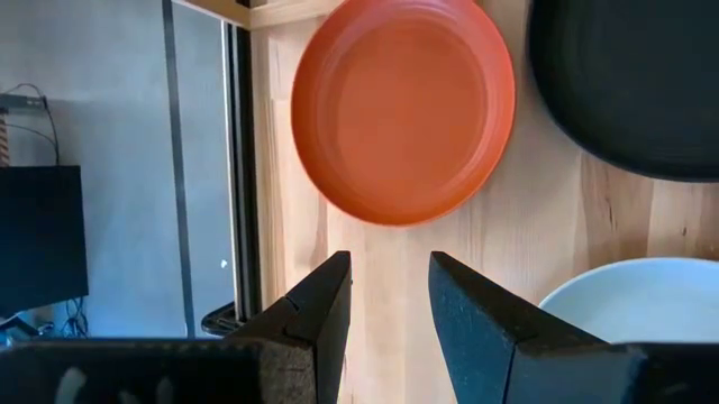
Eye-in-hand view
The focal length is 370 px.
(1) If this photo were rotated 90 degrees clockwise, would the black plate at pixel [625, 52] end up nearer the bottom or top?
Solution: bottom
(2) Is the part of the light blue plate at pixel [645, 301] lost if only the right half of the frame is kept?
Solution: no
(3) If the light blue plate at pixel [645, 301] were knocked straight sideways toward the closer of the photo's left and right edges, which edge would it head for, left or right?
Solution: right
